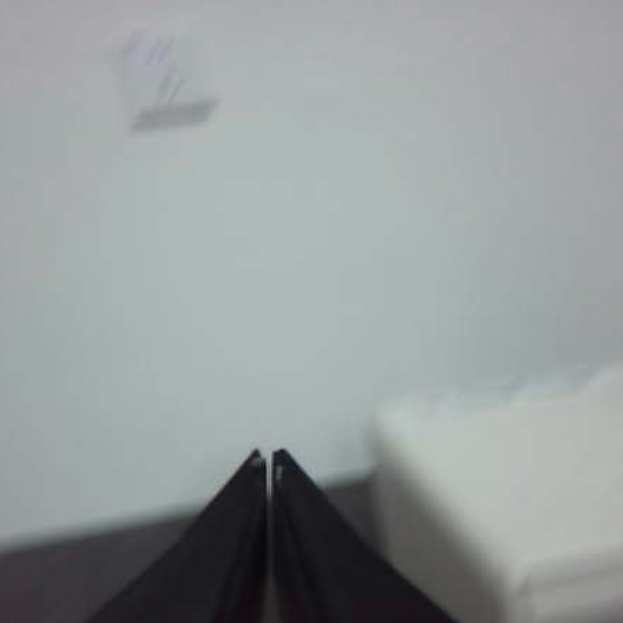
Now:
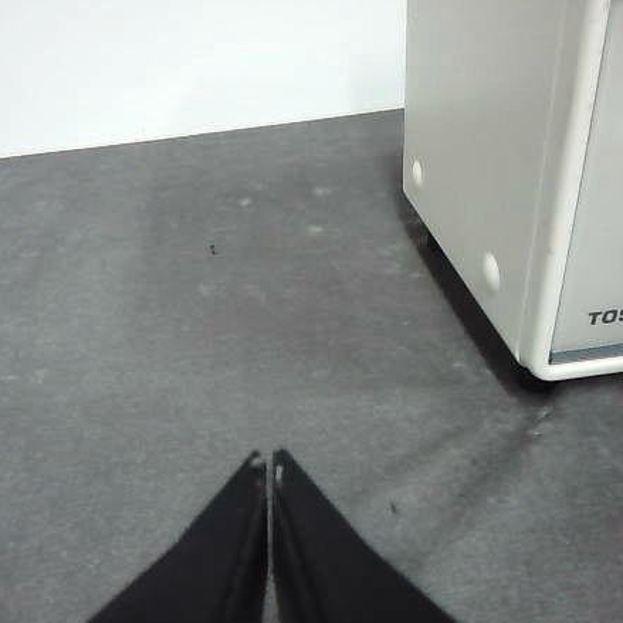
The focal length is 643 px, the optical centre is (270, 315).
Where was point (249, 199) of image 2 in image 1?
hidden
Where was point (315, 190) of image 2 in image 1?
hidden
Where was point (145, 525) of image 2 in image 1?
out of view
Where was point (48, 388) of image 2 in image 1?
out of view
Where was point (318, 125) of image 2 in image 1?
hidden
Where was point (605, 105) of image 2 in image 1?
out of view
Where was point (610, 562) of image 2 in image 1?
out of view
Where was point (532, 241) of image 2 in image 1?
out of view
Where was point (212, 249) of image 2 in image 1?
out of view
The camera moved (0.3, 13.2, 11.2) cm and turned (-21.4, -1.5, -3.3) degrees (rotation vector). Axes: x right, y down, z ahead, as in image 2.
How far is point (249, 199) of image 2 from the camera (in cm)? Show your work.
In image 1: hidden, so can't triangulate
Depth ≈ 53.7 cm
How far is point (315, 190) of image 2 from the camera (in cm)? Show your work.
In image 1: hidden, so can't triangulate
Depth ≈ 53.7 cm
